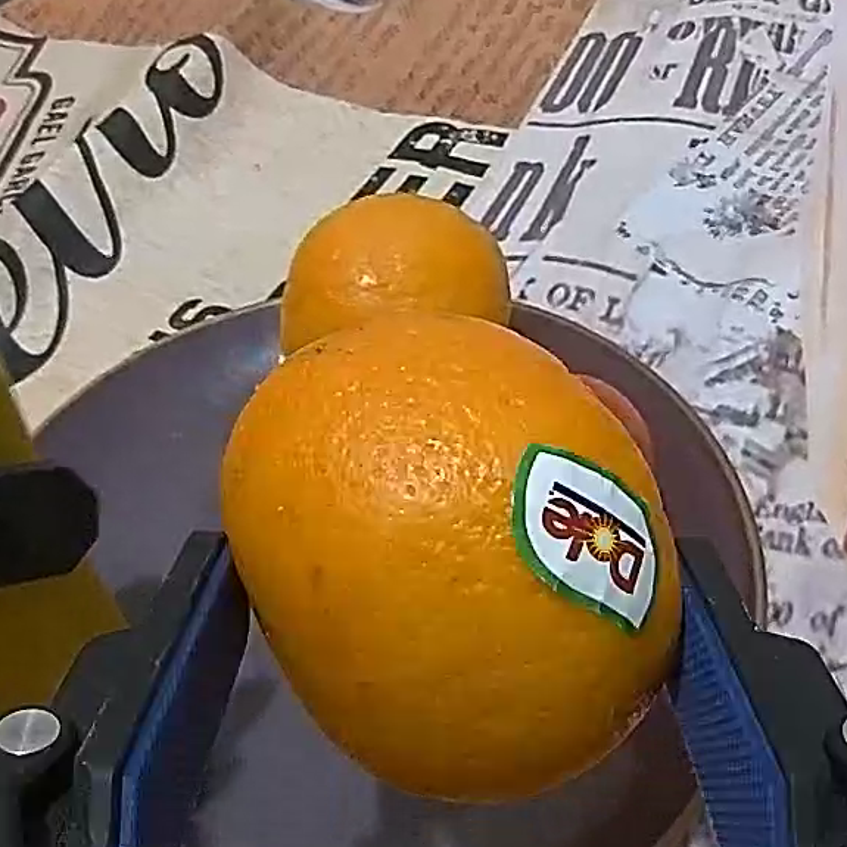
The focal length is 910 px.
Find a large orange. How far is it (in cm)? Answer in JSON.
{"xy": [448, 526], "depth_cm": 8.6}
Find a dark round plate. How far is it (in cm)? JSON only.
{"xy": [292, 812], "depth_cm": 17.1}
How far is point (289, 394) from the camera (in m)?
0.10
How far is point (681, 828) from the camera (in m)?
0.15
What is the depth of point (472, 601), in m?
0.08
